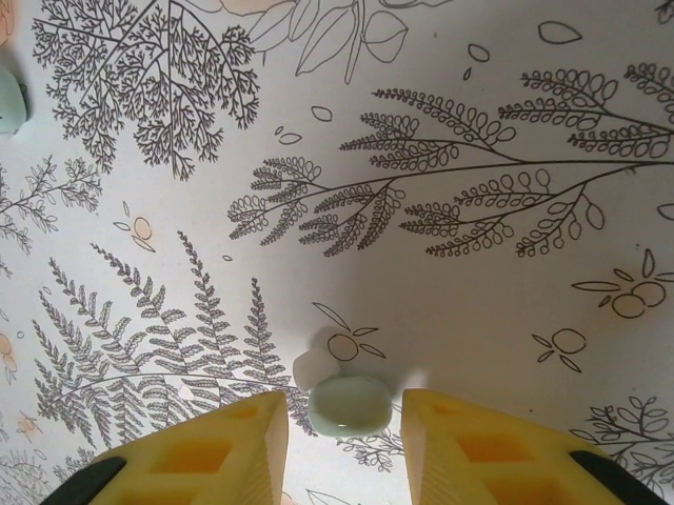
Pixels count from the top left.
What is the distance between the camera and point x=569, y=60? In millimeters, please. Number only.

71

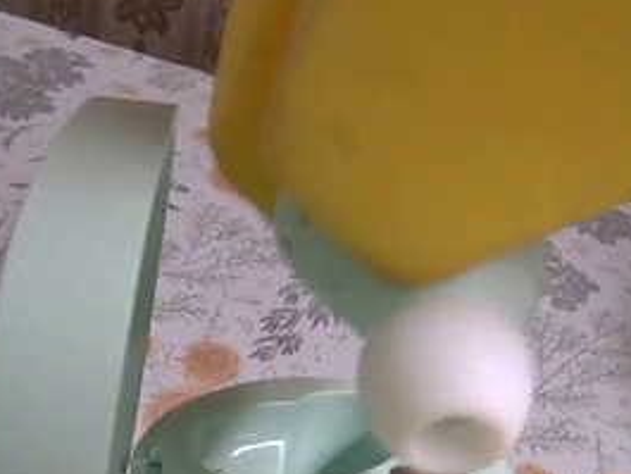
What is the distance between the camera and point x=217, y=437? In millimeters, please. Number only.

99

